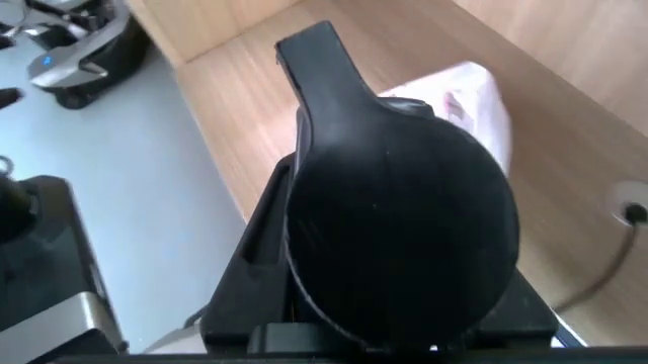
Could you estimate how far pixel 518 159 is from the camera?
0.42 m

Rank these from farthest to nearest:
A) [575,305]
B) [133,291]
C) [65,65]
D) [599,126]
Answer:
[65,65], [133,291], [599,126], [575,305]

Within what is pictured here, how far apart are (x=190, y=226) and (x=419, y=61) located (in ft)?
3.44

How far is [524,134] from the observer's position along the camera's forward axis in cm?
44.0

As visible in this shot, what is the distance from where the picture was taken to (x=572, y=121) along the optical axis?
0.44 metres

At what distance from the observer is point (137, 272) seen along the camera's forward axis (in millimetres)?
1199

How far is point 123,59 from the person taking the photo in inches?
59.67

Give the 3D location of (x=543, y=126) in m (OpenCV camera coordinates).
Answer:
(0.294, -0.074, 0.440)

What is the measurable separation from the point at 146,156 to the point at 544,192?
1.48 m

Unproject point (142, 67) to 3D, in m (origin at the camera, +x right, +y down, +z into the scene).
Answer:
(-0.946, -0.604, 1.725)

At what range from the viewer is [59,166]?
148.1cm

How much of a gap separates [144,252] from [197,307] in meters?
0.32

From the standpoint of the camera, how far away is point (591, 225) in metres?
0.37

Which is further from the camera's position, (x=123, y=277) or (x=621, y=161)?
(x=123, y=277)

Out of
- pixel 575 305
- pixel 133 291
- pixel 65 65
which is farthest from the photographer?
pixel 65 65

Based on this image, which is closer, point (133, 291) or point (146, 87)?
point (133, 291)

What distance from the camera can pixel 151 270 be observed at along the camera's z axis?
119.8 centimetres

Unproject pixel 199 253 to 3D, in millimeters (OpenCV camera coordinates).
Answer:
(-449, 260, 1210)

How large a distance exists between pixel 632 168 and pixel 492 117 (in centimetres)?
19.8

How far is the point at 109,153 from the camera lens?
4.864ft

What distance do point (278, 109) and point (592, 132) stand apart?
437 millimetres

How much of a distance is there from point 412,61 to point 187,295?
3.411ft

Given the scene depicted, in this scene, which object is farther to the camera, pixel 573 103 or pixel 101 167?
pixel 101 167
